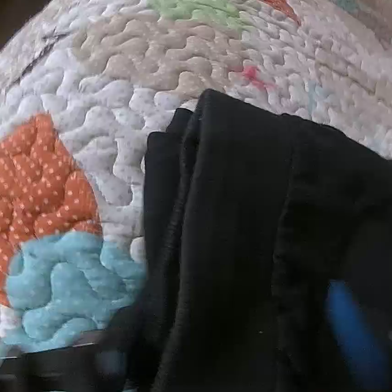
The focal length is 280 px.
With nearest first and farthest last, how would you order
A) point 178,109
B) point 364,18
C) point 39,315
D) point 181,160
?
point 39,315
point 181,160
point 178,109
point 364,18

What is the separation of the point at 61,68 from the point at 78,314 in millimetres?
140

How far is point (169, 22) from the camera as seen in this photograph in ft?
0.628

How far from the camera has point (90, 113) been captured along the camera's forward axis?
142mm

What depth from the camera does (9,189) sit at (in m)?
0.116

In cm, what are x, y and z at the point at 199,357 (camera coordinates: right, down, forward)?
(-0.1, 5.8, 9.0)

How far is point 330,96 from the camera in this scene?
0.776 ft

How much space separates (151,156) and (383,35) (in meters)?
0.560

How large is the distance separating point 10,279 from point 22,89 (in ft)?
0.361

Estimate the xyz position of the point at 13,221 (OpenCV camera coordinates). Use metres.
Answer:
(-0.086, 0.010, 0.111)

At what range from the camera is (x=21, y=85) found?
0.143 meters

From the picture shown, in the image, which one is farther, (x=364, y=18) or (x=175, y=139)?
(x=364, y=18)

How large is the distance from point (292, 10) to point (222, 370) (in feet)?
1.204

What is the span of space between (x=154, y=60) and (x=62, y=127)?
0.249 feet

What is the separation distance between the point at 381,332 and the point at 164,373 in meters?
0.072

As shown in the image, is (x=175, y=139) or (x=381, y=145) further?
(x=381, y=145)

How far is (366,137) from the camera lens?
236 mm

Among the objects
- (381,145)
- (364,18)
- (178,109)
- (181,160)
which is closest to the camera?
(181,160)

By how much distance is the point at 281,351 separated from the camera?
0.321 feet

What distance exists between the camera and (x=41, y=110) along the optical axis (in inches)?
5.36

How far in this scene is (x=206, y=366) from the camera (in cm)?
9.0

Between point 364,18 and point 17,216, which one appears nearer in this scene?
point 17,216

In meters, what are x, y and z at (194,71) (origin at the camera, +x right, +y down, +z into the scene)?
(-0.004, -0.082, 0.176)
